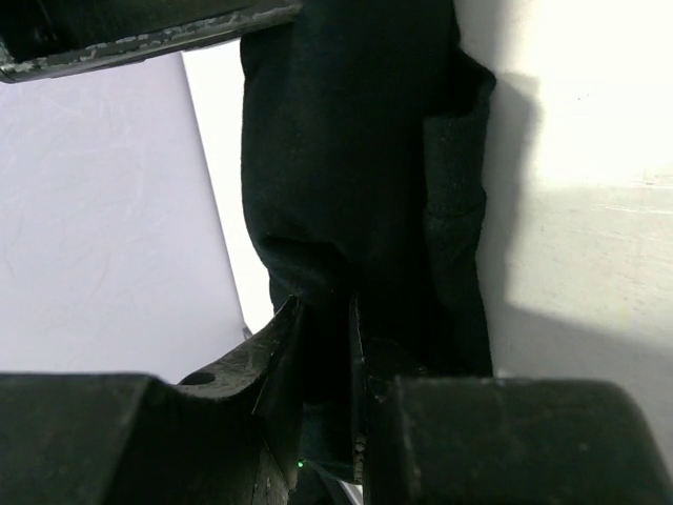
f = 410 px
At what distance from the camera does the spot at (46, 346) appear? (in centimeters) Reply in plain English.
Along the camera's viewing axis, the spot at (46, 346) is 53.5 centimeters out.

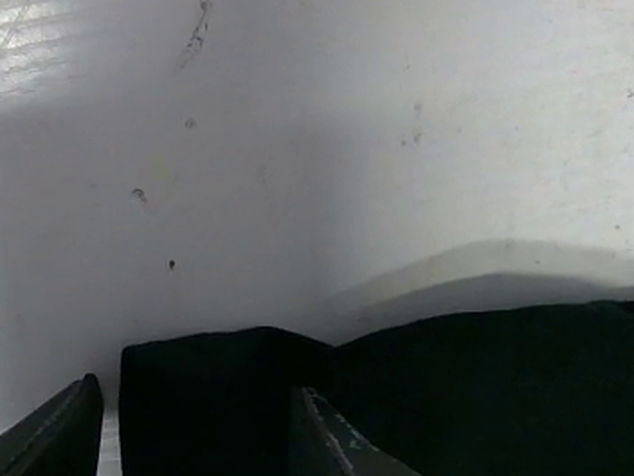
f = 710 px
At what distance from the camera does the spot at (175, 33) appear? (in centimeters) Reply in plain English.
Along the camera's viewing axis, the spot at (175, 33) is 12.7 centimeters out.

